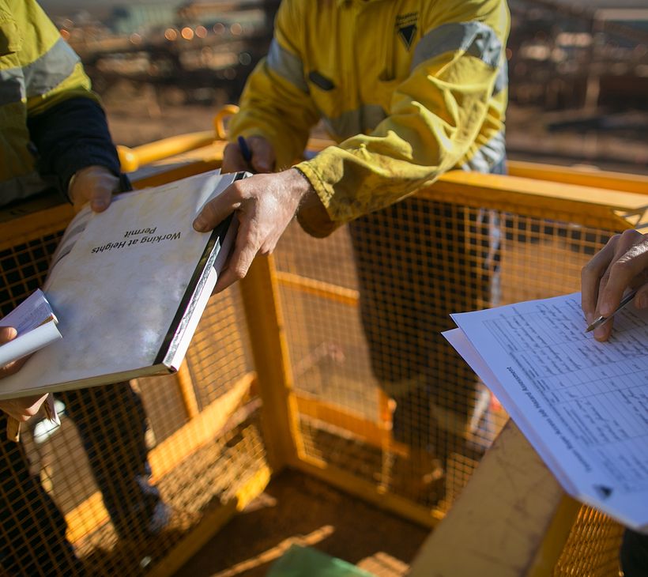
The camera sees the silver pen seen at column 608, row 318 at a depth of 29.4 inches.
